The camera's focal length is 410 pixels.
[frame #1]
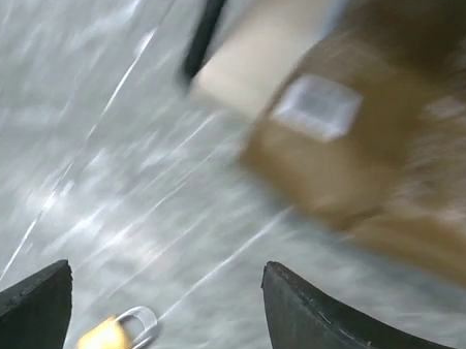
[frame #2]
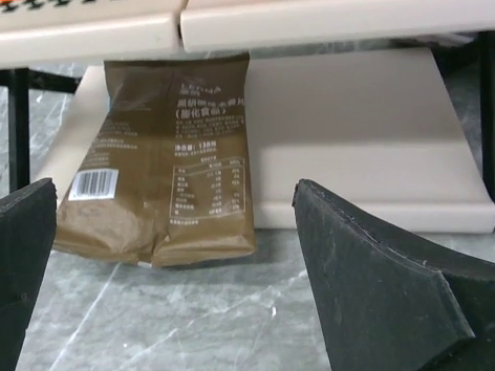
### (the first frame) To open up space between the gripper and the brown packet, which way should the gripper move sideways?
left

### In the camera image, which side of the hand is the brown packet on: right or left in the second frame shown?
left

